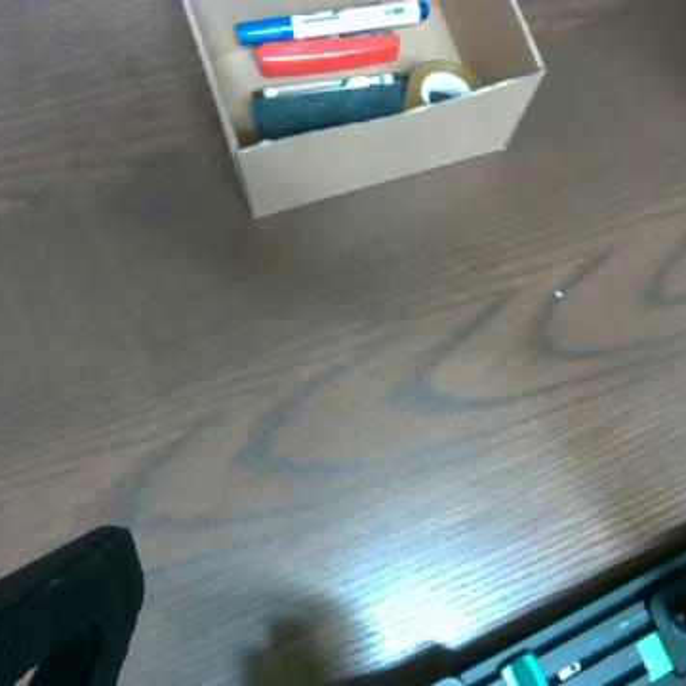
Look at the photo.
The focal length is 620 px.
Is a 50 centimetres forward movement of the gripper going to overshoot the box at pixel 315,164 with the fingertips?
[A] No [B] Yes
B
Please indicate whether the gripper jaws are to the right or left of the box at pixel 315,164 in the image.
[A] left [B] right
B
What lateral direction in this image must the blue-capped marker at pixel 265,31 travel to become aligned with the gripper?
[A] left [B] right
B
